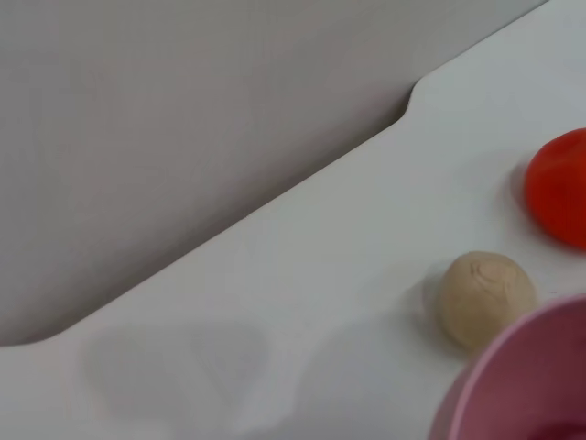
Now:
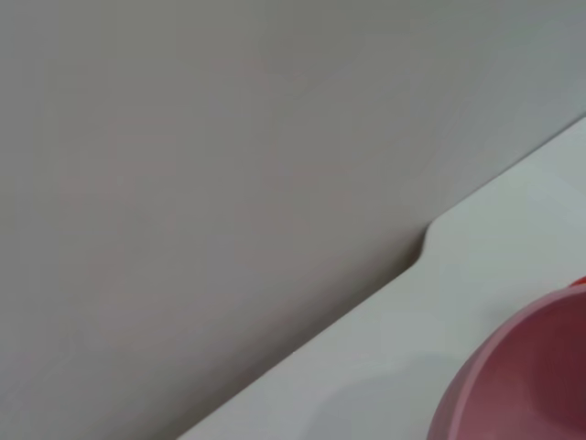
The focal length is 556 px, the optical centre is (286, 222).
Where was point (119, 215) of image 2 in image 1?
[99, 31]
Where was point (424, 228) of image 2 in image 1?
[411, 86]
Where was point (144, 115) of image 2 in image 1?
out of view
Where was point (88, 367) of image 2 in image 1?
[73, 191]
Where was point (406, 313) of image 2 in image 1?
[384, 167]
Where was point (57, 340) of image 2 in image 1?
[41, 160]
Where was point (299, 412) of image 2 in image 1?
[277, 250]
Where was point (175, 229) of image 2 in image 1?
[157, 54]
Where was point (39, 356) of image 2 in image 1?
[24, 174]
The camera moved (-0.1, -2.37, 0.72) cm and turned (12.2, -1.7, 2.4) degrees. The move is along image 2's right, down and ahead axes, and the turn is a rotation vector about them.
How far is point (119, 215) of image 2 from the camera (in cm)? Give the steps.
Match in image 1: (99, 31)
Lens distortion: small
With the camera's turn undone = (99, 31) rotated by (-12.2, 1.7, -2.4) degrees = (120, 164)
Shift in y = 164 - 215 = -51 px
Pixels from centre = 164 - 222 = -58 px
Depth = (focal length * move down - pixels from centre * move ahead) / shift = (556 * (-2.37) - (-58) * 0.72) / (-51) = (-1317.72 - (-41.76)) / (-51) = -1275.96 / (-51) = 25.0 cm
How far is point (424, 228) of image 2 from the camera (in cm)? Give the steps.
Match in image 1: (411, 86)
Lens distortion: small
With the camera's turn undone = (411, 86) rotated by (-12.2, 1.7, -2.4) degrees = (421, 201)
Shift in y = 201 - 228 = -27 px
Pixels from centre = 201 - 222 = -21 px
Depth = (focal length * move down - pixels from centre * move ahead) / shift = (556 * (-2.37) - (-21) * 0.72) / (-27) = (-1317.72 - (-15.12)) / (-27) = -1302.6 / (-27) = 48.2 cm
